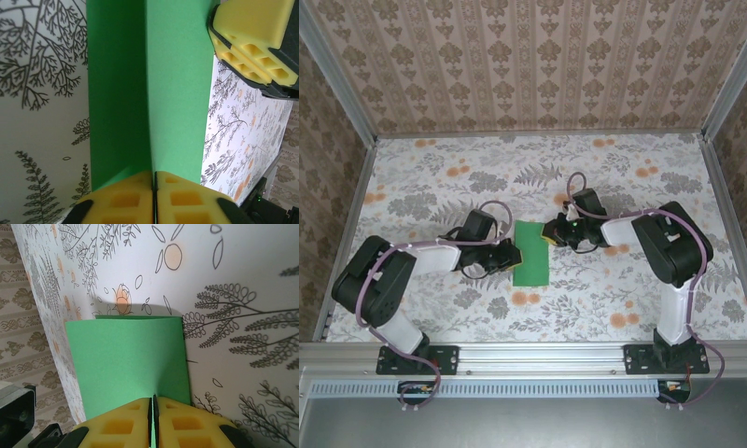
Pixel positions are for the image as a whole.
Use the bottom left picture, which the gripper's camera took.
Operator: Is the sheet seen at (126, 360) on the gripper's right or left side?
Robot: Left.
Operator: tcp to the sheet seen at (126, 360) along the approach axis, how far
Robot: 0.6 in.
